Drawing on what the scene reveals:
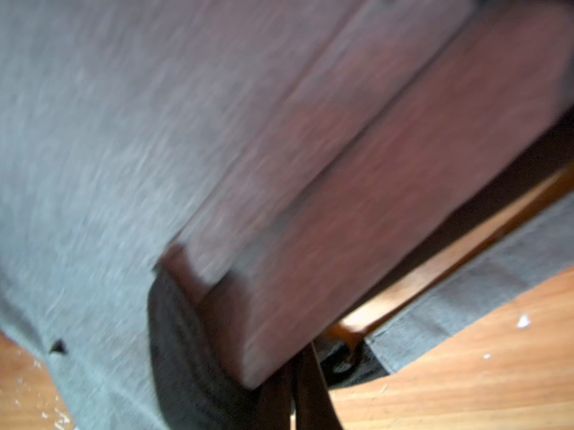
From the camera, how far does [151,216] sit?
91mm

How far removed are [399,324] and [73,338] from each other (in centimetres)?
15.9

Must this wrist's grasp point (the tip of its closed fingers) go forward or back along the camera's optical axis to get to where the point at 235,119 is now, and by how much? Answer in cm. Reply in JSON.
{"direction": "back", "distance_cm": 1.9}

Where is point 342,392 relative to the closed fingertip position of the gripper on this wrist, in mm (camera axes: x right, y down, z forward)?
(26, 41, 37)

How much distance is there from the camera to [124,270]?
100mm

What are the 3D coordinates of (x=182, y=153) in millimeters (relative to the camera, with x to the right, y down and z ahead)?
(-35, -19, 82)

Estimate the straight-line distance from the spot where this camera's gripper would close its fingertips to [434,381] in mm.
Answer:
76

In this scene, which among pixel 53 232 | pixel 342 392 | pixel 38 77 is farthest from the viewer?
pixel 342 392

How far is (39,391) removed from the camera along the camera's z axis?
21.6cm

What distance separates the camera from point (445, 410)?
11.8cm

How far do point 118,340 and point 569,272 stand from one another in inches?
7.52

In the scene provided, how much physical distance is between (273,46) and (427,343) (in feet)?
0.411

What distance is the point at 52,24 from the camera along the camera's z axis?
0.255 ft

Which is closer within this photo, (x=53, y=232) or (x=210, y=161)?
(x=210, y=161)

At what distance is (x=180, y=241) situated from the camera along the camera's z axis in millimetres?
91

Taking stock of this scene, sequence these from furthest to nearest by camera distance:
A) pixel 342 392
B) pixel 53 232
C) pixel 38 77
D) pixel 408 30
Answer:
pixel 342 392
pixel 53 232
pixel 38 77
pixel 408 30

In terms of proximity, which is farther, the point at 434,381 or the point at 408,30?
the point at 434,381

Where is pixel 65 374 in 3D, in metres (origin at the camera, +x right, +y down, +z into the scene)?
(-0.127, 0.086, 0.146)

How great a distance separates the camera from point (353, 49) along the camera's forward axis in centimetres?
6.5

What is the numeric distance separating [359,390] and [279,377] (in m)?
0.081

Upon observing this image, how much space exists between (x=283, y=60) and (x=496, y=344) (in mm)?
140

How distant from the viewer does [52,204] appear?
0.338 ft

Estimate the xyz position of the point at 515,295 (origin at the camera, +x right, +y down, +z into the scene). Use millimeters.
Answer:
(92, 30, 93)

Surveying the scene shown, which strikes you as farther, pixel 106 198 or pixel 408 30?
pixel 106 198

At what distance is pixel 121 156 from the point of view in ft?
0.285

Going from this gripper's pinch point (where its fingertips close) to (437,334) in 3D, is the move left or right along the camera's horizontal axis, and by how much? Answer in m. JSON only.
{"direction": "right", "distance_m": 0.061}

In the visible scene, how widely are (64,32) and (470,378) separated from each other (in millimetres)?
204
